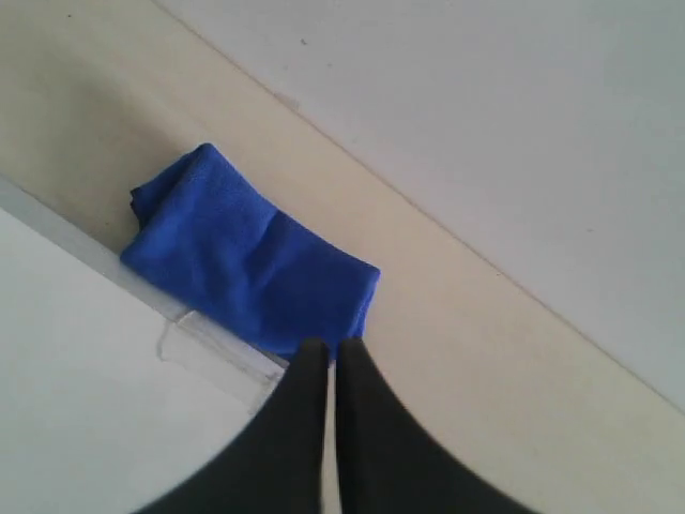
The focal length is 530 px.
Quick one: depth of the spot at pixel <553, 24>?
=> 24.3 cm
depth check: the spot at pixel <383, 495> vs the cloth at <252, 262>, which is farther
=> the cloth at <252, 262>
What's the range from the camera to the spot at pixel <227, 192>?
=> 31.9 cm
